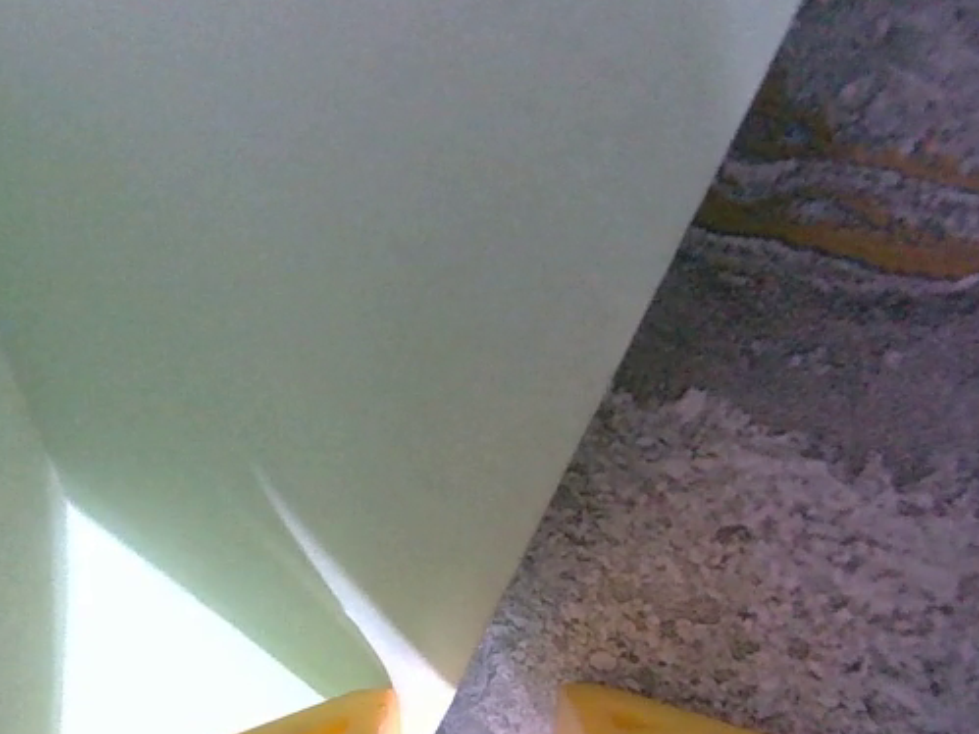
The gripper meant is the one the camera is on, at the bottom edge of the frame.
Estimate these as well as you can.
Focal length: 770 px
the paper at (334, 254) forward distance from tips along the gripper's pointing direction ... 1.8 cm
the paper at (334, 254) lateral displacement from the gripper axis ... 1.7 cm left
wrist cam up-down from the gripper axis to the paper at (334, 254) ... 5.3 cm up
